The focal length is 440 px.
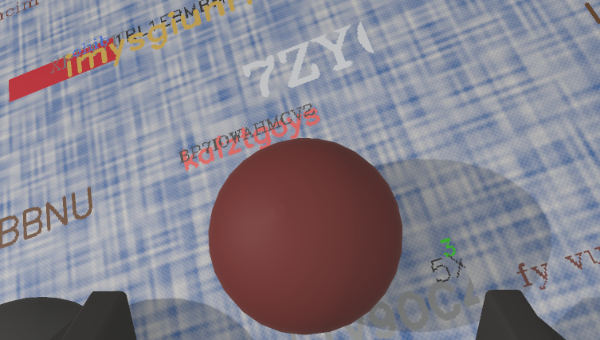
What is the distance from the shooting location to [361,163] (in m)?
0.139

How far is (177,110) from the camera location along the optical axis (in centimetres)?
22.4

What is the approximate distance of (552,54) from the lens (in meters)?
0.190

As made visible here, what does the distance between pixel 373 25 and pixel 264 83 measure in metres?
0.060

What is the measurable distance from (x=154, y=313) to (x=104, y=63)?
0.464 feet

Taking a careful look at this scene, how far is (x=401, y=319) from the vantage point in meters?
0.168

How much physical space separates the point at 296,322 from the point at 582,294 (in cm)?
10.7

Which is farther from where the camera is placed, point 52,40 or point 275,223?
point 52,40

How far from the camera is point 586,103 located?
180 mm

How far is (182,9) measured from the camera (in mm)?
246

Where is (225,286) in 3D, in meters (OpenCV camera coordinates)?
(-0.024, 0.037, 0.138)

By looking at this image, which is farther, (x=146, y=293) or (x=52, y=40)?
(x=52, y=40)

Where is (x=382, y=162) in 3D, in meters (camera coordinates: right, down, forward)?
(0.036, -0.003, 0.191)

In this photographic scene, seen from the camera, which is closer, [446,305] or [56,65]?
[446,305]

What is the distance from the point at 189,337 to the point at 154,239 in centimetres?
4.7

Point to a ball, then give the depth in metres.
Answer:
(305, 236), 0.120 metres

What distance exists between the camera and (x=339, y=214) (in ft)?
0.403

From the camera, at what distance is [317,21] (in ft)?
0.732
